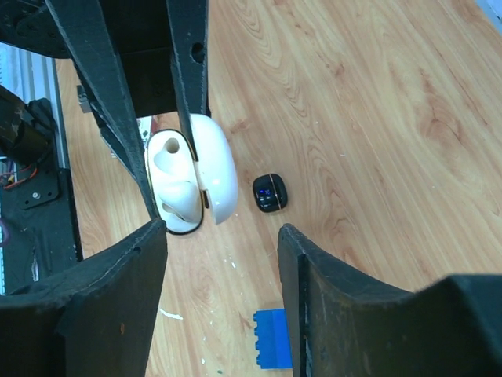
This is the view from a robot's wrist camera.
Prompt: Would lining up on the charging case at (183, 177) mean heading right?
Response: No

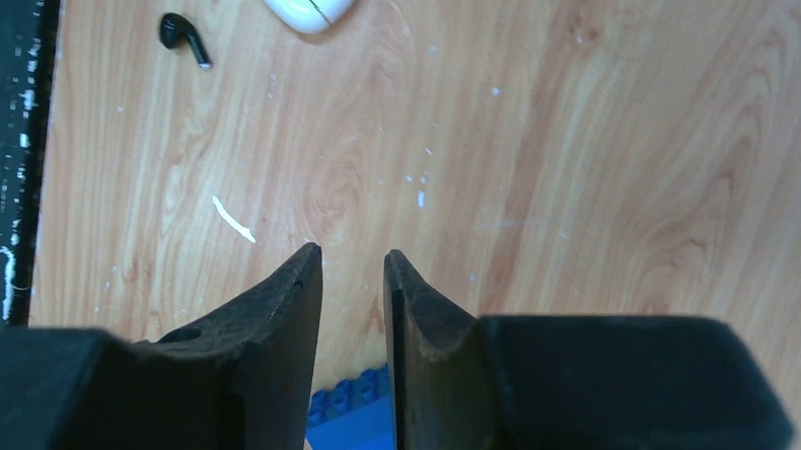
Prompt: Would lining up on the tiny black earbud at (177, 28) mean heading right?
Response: No

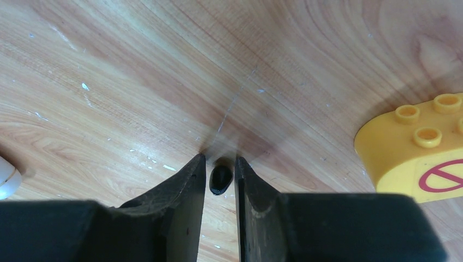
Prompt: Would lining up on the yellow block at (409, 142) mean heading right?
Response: Yes

